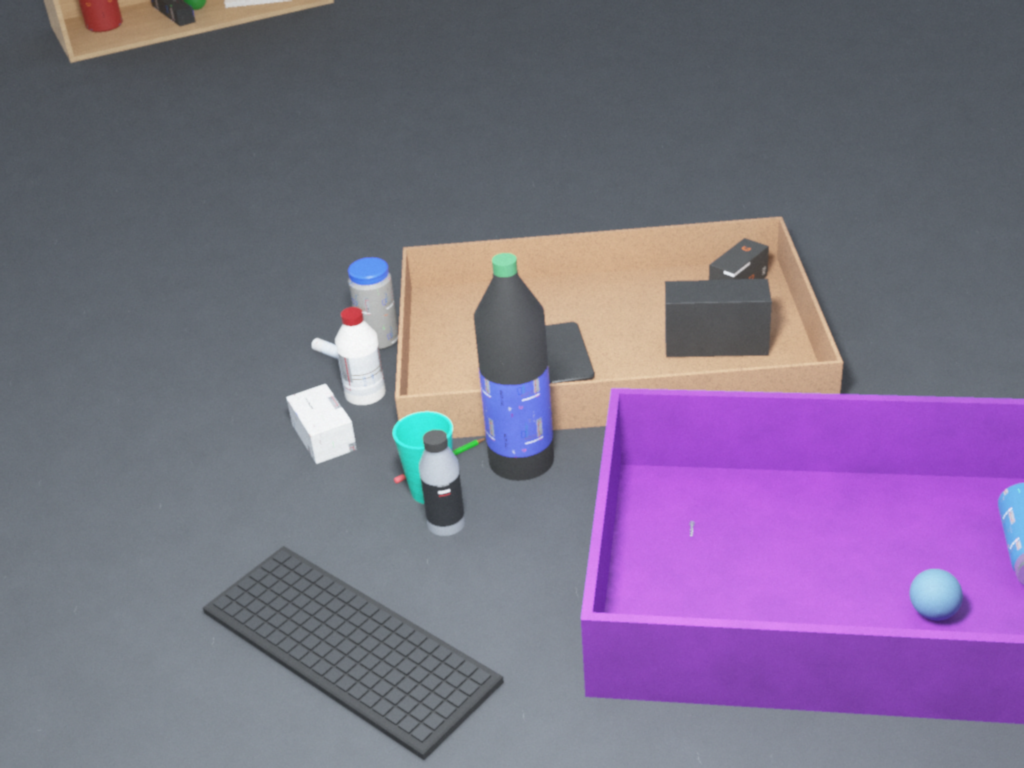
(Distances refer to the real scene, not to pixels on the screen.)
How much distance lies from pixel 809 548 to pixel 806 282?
0.49 m

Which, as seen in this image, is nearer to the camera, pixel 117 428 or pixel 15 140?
pixel 117 428

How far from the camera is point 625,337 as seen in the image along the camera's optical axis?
197.3 centimetres

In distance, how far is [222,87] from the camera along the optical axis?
2.85 m

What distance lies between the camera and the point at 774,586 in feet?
5.05

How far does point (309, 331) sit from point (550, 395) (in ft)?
1.54

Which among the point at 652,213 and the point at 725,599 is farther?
the point at 652,213

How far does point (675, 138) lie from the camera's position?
2.50 m

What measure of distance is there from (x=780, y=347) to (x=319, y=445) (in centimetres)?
68.1

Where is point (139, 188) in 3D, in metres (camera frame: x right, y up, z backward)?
(-0.703, 0.369, -2.491)

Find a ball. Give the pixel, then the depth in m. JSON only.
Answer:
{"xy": [936, 594], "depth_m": 1.447}

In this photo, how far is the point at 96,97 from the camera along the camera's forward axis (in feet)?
9.37

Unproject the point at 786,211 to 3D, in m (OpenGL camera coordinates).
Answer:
(0.467, 0.294, -2.248)

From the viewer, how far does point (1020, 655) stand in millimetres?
1305

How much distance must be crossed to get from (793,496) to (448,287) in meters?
0.71

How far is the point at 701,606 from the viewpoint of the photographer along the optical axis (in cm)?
152.3

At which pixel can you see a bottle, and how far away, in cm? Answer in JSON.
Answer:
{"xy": [441, 485], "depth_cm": 160.6}

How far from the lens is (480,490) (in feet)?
5.64

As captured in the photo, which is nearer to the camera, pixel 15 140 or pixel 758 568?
pixel 758 568
